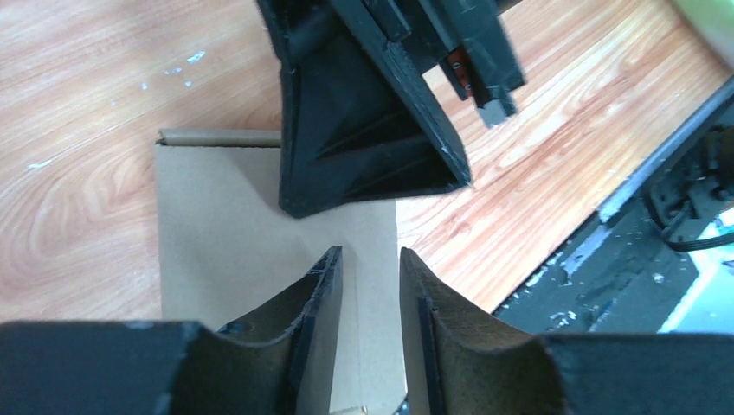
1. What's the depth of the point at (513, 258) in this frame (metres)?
~0.249 metres
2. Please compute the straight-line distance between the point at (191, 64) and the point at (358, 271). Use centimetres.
~12.6 centimetres
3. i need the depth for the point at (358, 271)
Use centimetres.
~17.8 centimetres
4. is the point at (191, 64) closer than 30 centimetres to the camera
Yep
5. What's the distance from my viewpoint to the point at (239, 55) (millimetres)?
~183 millimetres
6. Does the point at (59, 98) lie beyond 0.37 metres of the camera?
Nope
